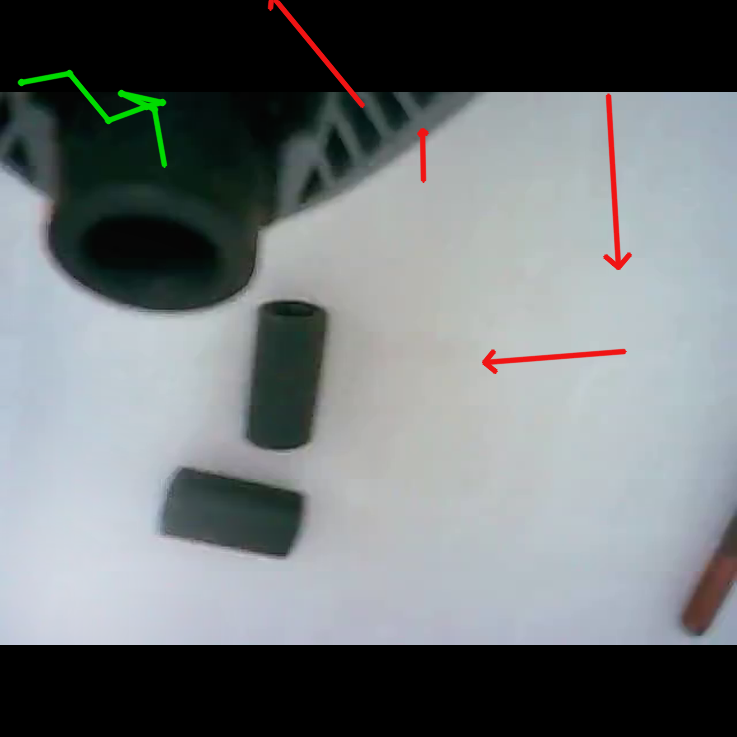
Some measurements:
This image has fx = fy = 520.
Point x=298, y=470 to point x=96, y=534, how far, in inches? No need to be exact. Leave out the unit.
5
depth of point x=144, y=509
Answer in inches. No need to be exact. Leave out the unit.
12
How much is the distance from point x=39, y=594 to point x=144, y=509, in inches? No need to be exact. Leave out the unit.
3
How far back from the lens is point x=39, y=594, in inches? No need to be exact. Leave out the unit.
11
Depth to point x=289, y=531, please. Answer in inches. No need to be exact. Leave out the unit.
10
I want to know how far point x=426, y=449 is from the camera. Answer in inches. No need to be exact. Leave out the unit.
11
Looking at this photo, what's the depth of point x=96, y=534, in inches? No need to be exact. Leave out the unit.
12
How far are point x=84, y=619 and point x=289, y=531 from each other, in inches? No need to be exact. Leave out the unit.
5
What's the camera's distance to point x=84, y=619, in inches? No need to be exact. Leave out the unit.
11
